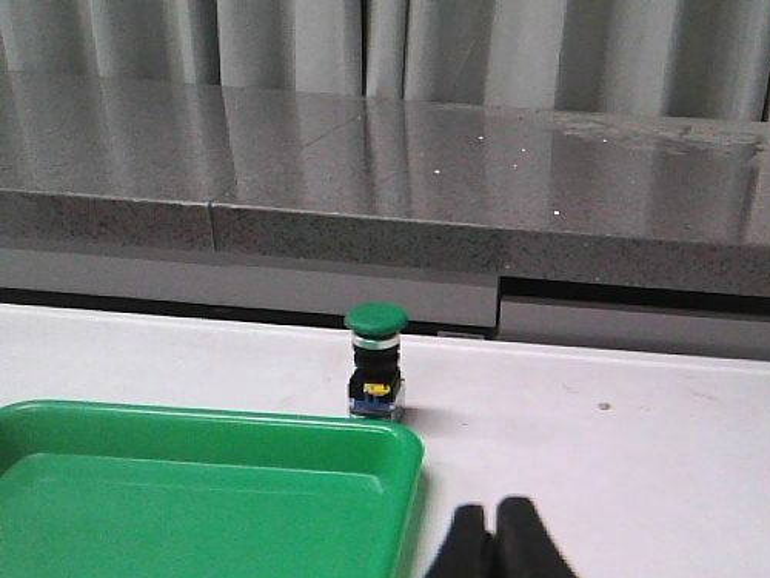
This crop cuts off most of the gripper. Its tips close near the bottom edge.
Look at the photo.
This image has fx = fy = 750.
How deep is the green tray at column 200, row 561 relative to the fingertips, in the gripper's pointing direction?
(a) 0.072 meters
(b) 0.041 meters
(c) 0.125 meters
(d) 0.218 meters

(d) 0.218 meters

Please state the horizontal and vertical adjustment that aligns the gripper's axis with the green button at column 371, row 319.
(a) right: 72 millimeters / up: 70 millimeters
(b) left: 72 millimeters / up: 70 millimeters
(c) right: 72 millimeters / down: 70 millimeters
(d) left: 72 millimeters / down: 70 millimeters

(d) left: 72 millimeters / down: 70 millimeters

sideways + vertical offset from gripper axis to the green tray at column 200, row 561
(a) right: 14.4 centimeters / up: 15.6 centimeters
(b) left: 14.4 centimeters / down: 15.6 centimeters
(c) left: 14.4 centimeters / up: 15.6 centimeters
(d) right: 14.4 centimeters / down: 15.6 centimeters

(b) left: 14.4 centimeters / down: 15.6 centimeters

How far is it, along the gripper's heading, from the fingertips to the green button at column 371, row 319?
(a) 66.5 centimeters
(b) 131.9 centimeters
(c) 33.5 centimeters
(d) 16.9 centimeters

(c) 33.5 centimeters

